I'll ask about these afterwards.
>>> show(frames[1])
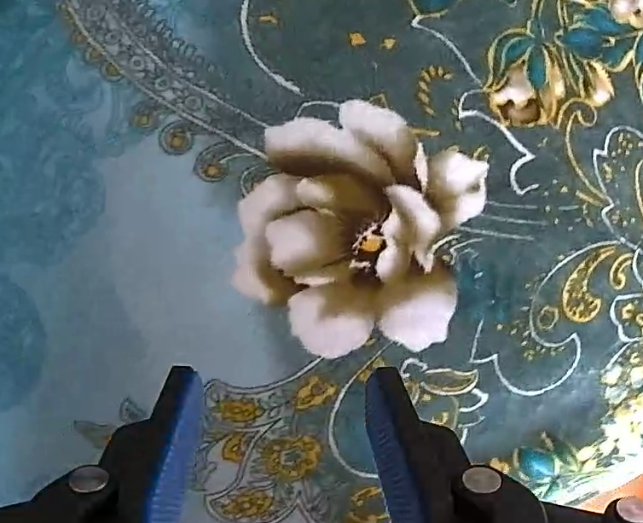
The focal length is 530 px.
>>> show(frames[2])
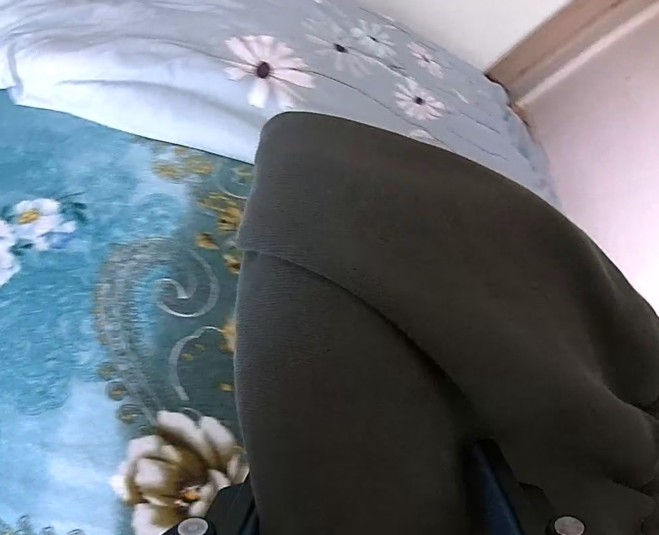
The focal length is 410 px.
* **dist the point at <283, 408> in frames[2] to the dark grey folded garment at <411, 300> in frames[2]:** 0.044m
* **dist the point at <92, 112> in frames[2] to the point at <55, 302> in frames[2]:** 0.301m
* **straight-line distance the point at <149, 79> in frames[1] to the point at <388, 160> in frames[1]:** 0.150m
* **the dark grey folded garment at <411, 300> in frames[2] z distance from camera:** 0.108m
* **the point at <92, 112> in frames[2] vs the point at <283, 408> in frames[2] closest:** The point at <283, 408> in frames[2]
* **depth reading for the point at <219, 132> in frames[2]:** 0.602m
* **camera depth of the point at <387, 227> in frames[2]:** 0.118m
